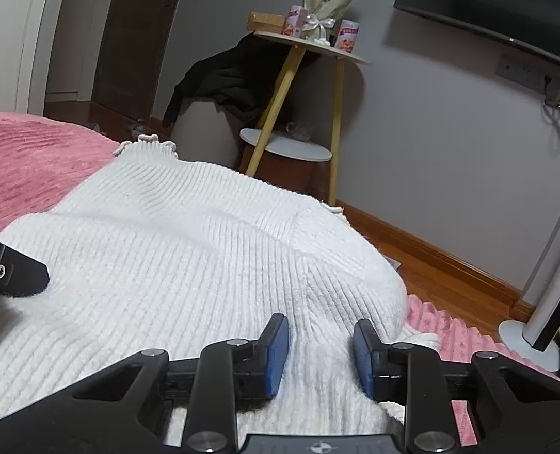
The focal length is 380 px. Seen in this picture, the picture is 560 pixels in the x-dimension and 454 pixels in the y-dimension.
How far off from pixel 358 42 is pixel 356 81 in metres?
0.182

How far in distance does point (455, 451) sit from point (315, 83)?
174.1 centimetres

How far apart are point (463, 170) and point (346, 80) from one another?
65.0 cm

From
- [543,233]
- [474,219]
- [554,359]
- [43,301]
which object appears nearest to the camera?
[43,301]

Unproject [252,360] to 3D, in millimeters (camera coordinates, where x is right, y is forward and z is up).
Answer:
(-8, 96, -35)

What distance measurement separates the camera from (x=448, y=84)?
1351mm

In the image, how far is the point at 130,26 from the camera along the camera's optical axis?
2.395 metres

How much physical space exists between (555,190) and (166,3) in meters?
2.454

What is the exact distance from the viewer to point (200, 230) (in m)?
0.176

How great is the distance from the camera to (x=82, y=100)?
2.887m

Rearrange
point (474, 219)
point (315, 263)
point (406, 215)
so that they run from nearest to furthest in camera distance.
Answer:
point (315, 263), point (474, 219), point (406, 215)

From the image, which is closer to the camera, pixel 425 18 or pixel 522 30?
pixel 522 30

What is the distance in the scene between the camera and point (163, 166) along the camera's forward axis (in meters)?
0.229

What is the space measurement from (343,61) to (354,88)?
0.154m

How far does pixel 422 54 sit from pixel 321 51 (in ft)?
1.456

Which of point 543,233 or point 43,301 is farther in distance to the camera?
point 543,233

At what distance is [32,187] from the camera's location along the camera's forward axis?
25.8 centimetres

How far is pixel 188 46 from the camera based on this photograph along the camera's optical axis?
2.128 metres

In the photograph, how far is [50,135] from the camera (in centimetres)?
36.3

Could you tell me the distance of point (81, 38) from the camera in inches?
102.68

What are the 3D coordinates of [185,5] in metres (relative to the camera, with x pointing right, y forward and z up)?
(-0.632, 2.082, 1.399)

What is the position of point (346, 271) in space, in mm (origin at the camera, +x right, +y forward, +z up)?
(29, 165, -19)

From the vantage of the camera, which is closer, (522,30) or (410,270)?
(522,30)
